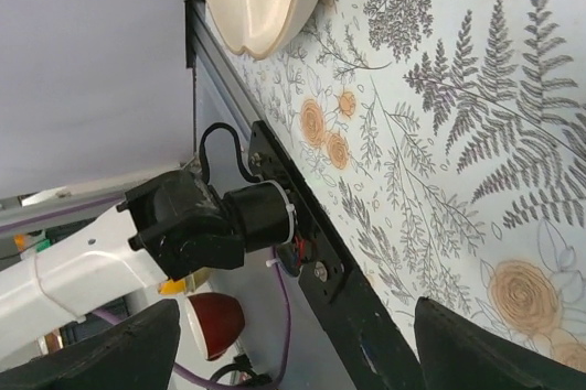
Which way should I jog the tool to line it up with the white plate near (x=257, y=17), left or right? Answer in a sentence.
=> Relative to the gripper, the white plate near (x=257, y=17) is on the left.
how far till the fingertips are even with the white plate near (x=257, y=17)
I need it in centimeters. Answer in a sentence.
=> The fingertips would draw level with the white plate near (x=257, y=17) after a forward move of 26.1 cm.
